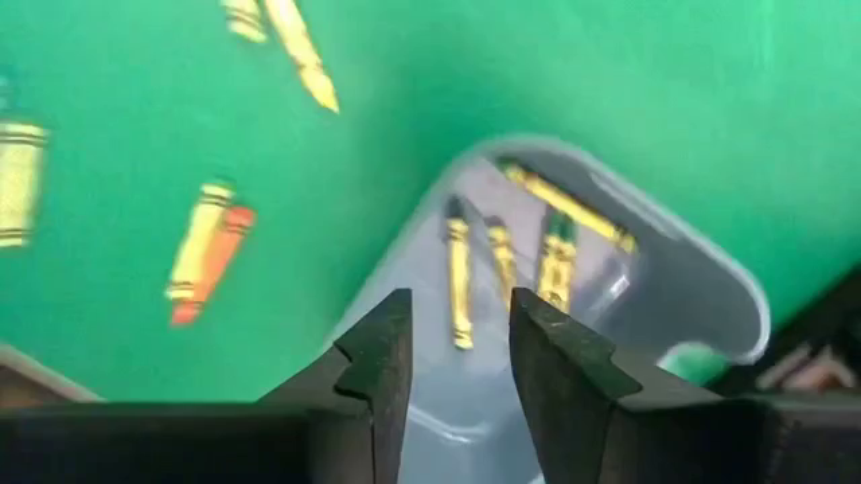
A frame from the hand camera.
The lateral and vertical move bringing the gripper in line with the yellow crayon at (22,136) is 23.3 centimeters left and 2.4 centimeters up.
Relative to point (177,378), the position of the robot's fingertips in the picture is higher.
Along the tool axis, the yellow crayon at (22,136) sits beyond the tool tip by 14.6 centimeters.
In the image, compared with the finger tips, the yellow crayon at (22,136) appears higher.
